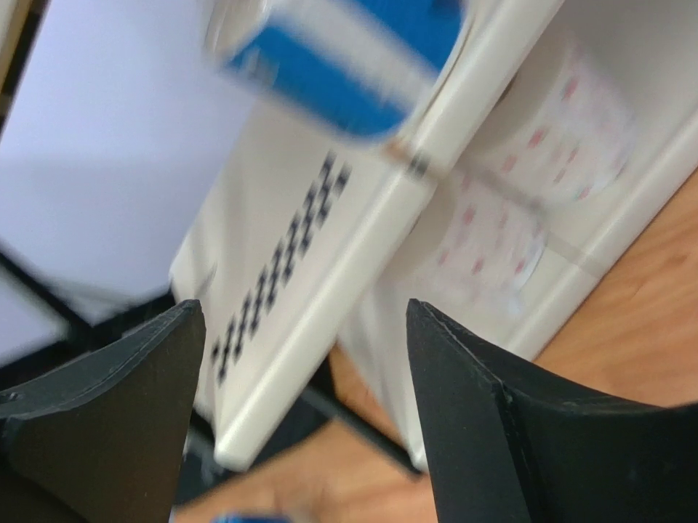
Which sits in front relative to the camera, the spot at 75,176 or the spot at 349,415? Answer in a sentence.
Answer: Comparing the spot at 75,176 with the spot at 349,415, the nearer to the camera is the spot at 349,415.
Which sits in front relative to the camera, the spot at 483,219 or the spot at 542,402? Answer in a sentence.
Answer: Comparing the spot at 483,219 with the spot at 542,402, the nearer to the camera is the spot at 542,402.
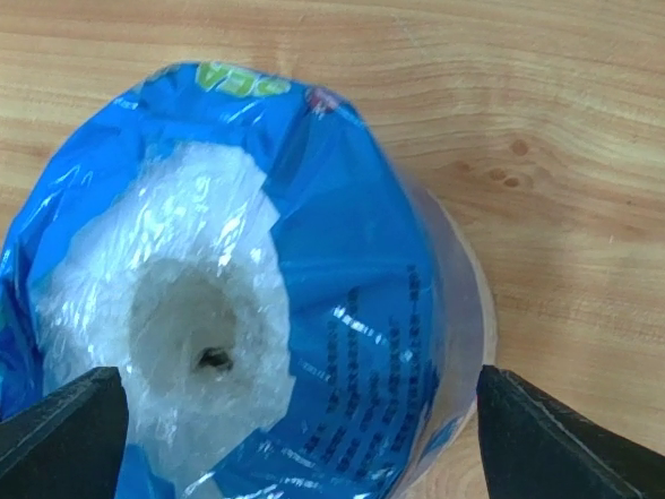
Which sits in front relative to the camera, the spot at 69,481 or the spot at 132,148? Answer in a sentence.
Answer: Comparing the spot at 69,481 with the spot at 132,148, the nearer to the camera is the spot at 69,481.
